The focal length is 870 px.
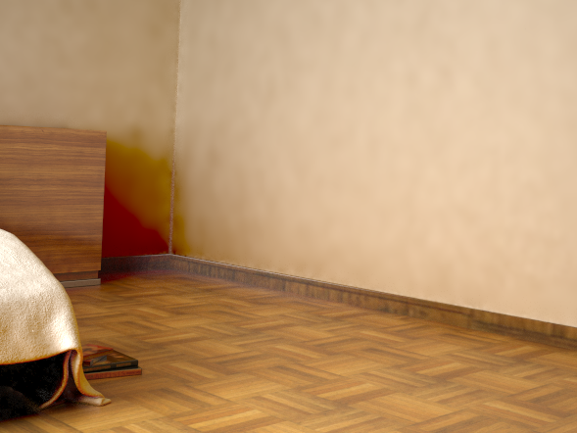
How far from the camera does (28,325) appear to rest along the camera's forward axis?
8.41ft

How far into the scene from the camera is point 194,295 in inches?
192

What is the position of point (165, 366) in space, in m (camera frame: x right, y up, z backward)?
(-0.45, -0.55, -3.27)

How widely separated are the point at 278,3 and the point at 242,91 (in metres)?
0.61

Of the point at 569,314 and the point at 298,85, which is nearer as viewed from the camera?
the point at 569,314

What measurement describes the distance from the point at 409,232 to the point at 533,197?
748 millimetres

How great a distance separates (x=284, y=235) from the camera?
5136 mm

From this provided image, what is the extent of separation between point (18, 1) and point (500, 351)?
11.2ft

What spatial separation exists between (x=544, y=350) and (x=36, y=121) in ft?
10.6

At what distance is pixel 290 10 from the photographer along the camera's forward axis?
5061 millimetres

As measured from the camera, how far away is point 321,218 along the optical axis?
490cm

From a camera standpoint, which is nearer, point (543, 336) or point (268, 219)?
point (543, 336)

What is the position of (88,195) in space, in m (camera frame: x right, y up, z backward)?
(-1.14, 0.13, -5.03)

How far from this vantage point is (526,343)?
387 centimetres

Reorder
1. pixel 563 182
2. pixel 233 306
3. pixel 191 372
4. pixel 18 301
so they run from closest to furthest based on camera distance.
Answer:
pixel 18 301
pixel 191 372
pixel 563 182
pixel 233 306

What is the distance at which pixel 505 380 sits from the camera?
320cm

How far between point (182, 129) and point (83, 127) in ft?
2.28

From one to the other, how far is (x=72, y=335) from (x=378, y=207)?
2.31 m

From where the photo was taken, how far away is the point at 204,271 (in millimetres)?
5701

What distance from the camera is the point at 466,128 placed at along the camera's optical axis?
4.16m

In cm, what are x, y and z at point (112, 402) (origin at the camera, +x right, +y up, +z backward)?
(-55, -58, -280)

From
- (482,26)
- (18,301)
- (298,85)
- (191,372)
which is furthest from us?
(298,85)

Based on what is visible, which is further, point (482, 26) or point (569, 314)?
point (482, 26)
